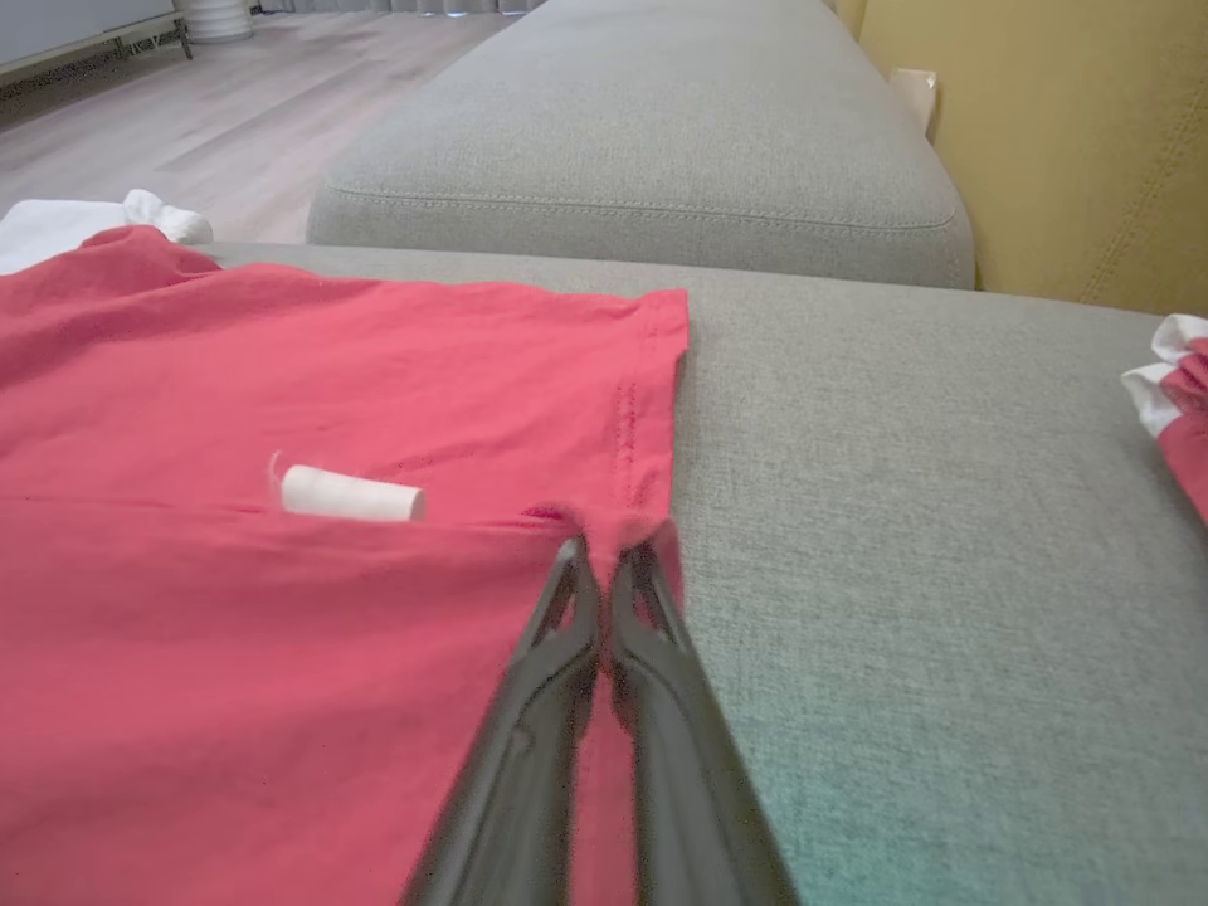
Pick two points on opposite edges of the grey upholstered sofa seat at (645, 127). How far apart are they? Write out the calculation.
Physical size ≈ 47.6 cm
Opposite edges: (396, 110), (928, 147)
Size in pixels = √((928 - 396)² + (147 - 110)²) = 533 px
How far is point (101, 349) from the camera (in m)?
0.220
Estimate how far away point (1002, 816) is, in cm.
12.3
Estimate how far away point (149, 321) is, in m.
0.230
